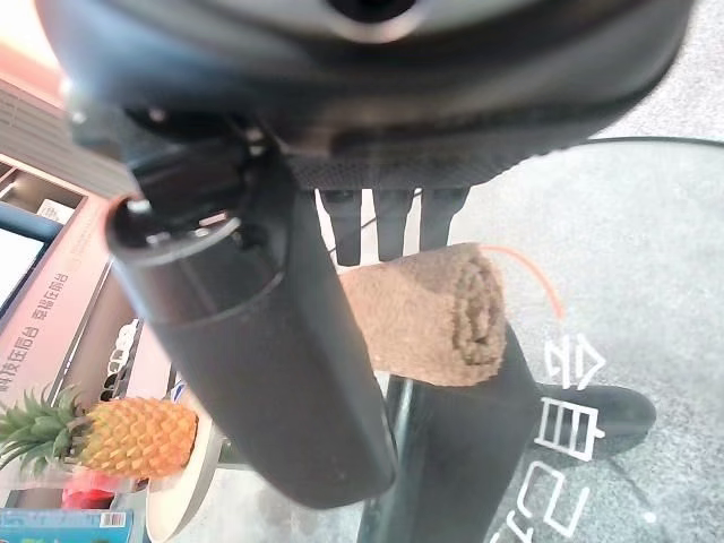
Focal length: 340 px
the spot at 177,32 z-depth (inches) = 1.6
the spot at 315,177 z-depth (inches) = 2.7
the spot at 23,451 distance from viewpoint (inches) = 13.6
the spot at 483,160 z distance from camera (inches) = 2.5
closer to camera (the spot at 39,442 vs the spot at 256,126) = spot at 256,126
